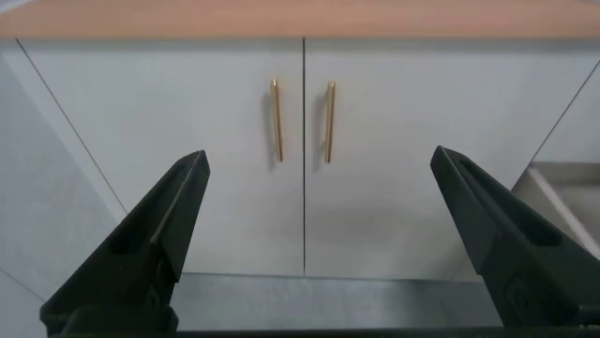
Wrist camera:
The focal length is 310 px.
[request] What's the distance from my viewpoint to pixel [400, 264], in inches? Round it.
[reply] It's 30 inches away.
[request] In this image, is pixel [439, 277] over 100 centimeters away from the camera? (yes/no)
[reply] no
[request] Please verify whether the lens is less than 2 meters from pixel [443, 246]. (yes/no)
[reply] yes
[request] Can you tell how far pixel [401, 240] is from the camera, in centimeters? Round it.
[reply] About 69 centimeters from the camera.
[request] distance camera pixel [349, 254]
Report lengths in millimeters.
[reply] Looks like 735 millimeters.
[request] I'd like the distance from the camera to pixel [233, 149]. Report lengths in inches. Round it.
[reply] About 20 inches from the camera.
